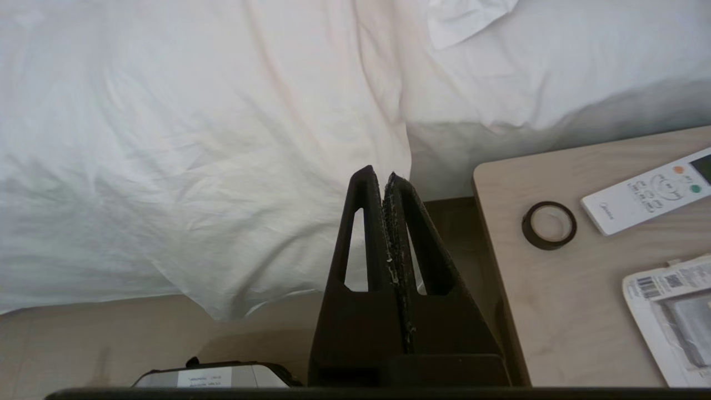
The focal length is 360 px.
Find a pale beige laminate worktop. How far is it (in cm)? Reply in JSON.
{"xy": [560, 311], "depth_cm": 39.1}
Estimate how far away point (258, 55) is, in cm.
40.3
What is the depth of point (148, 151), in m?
0.421
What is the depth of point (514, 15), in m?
0.456
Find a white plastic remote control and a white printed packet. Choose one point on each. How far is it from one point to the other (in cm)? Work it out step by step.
White plastic remote control: at (650, 191), depth ≈ 41.5 cm
White printed packet: at (671, 311), depth ≈ 36.3 cm
Difference in the image plane ≈ 12.4 cm
Depth difference = 41.5 - 36.3 = 5.2 cm
Distance = sqrt(difference in the image plane^2 + depth difference^2) = sqrt(12.4^2 + 5.2^2) = 13.4 cm
